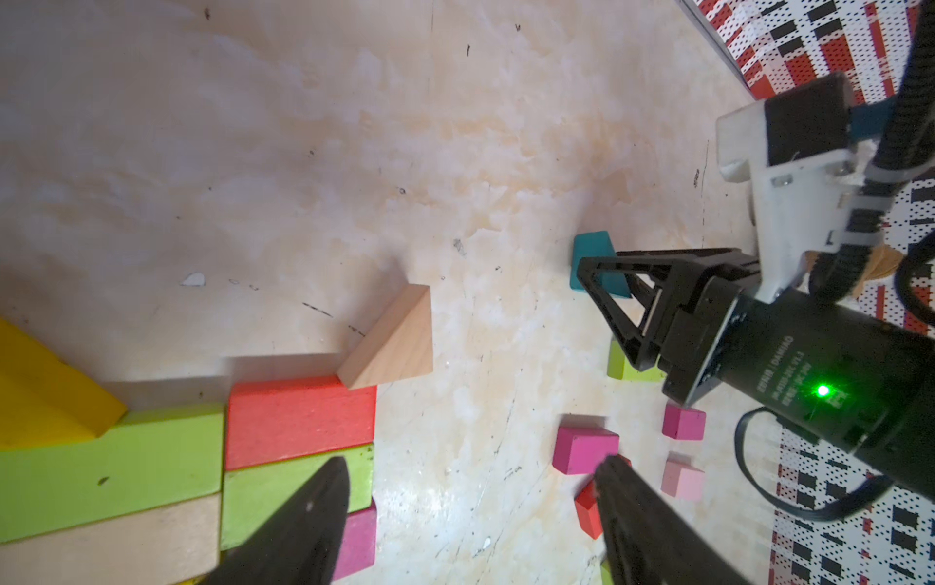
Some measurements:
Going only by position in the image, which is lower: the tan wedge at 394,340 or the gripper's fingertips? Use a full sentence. In the image, the gripper's fingertips appear lower than the tan wedge at 394,340.
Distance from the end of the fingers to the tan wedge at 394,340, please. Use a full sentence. Distance from the claw tips to the tan wedge at 394,340 is estimated at 2.9 in.
